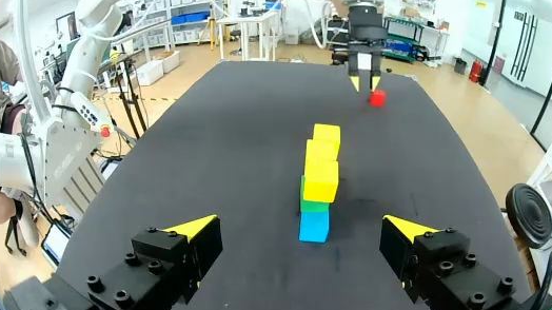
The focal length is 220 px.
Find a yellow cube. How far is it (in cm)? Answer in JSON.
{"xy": [321, 174], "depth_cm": 20.4}
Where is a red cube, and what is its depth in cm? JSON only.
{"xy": [378, 96], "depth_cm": 49.3}
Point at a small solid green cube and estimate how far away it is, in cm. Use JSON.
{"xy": [306, 206], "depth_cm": 23.3}
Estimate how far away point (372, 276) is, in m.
0.203
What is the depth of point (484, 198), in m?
0.287
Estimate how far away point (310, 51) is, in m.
3.563
